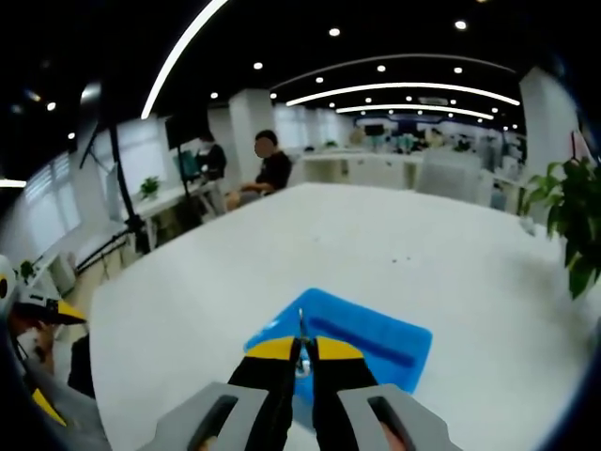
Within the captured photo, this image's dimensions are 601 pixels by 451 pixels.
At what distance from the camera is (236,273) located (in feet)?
1.312

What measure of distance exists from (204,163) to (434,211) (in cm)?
233.1

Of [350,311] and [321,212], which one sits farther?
[321,212]

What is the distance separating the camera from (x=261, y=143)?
169.6cm

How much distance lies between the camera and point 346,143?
210.46 inches

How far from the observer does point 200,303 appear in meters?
0.322

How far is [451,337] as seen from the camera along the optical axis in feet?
0.630

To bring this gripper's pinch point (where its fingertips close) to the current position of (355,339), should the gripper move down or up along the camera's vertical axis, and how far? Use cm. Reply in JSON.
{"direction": "down", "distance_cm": 6.7}

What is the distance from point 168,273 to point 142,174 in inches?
150.50

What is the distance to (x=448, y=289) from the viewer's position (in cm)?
27.1

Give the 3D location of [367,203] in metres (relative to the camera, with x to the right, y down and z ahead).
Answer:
(0.235, -0.130, 0.695)

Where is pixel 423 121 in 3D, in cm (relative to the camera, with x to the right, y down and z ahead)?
(309.5, -303.8, 379.7)

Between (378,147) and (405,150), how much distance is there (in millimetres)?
653

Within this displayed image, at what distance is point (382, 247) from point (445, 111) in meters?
5.504

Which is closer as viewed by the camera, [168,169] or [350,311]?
[350,311]

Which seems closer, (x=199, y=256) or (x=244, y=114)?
(x=199, y=256)

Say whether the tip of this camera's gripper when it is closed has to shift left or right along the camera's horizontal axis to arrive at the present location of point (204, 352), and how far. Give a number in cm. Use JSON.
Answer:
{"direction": "left", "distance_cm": 14.7}

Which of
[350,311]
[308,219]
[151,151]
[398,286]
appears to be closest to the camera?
[350,311]

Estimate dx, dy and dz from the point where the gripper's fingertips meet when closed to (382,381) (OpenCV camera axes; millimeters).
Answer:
(85, 98, 44)

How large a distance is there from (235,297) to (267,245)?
0.186m

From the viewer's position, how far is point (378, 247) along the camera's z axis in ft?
1.393

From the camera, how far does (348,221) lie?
570mm

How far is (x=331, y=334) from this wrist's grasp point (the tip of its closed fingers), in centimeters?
13.8

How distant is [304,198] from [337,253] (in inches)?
18.09

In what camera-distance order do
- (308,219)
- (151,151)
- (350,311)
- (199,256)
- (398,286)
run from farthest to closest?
(151,151)
(308,219)
(199,256)
(398,286)
(350,311)

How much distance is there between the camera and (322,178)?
339.7cm

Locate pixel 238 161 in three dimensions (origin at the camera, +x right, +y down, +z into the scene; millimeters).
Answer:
(-1313, -1585, 3683)
